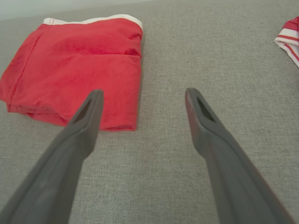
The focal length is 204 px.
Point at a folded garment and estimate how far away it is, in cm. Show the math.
Pixel: (75, 66)
Opposite edges: (10, 63), (140, 74)
Size in the image = √((140 - 10)² + (74 - 63)²) = 130 px
True size ≈ 16.1 cm
Distance from the camera = focal length × true size / size in the image = 204 × 16.1 / 130 = 25.3 cm
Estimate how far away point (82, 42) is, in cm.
25.4
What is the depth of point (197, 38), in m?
0.29
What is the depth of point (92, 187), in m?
0.20
